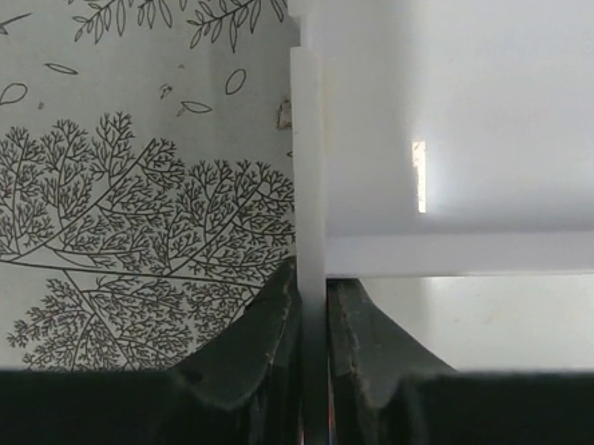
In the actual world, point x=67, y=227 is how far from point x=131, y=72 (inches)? Roughly 1.8 in.
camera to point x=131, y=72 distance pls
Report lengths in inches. Roughly 5.9 in.
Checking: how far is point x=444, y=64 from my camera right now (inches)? Roughly 5.6 in.
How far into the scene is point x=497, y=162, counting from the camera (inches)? Roughly 5.7 in.
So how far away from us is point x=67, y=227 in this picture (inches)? Roughly 6.3 in.
